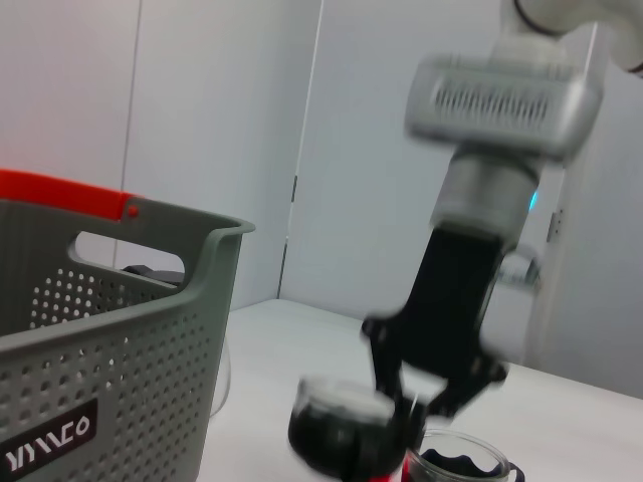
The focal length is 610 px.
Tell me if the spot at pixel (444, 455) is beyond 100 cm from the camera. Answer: No.
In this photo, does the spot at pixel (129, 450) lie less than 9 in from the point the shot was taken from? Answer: No.
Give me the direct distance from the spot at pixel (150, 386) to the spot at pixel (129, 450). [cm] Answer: 3.5 cm.
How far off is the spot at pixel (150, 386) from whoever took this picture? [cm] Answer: 34.2 cm.
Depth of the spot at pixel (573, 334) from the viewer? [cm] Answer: 87.7 cm.
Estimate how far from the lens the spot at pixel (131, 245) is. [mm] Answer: 689 mm.
